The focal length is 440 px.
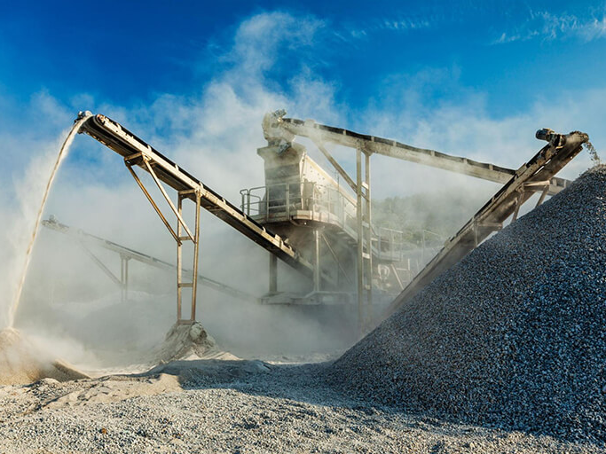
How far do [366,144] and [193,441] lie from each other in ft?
28.6

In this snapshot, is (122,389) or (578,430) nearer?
(578,430)

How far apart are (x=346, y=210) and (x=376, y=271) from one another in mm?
2656

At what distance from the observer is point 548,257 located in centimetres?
560

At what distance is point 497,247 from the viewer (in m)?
6.50

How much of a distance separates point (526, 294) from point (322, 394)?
2646 mm

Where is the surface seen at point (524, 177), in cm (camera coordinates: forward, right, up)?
(797, 399, 89)

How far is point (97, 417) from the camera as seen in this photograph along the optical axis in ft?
12.6

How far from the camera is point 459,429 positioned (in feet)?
12.3

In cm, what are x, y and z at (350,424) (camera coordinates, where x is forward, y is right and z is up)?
(392, 42, -176)

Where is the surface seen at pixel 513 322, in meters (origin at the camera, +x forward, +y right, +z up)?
(4.81, 2.28, -1.04)

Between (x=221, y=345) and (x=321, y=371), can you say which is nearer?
(x=321, y=371)

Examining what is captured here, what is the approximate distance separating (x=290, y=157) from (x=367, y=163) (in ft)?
8.94

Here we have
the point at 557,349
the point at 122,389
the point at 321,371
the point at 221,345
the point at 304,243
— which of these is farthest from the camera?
the point at 304,243

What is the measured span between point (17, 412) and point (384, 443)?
3.41 meters

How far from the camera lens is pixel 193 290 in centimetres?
922

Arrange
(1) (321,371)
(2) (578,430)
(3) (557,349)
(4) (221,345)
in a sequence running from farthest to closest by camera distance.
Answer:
(4) (221,345) → (1) (321,371) → (3) (557,349) → (2) (578,430)

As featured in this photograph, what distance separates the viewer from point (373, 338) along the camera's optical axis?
6.22 meters

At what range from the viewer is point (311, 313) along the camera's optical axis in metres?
12.5

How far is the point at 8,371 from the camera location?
5761mm

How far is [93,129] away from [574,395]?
7.93m

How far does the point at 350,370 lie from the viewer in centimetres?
580

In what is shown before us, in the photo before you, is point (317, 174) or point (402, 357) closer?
point (402, 357)
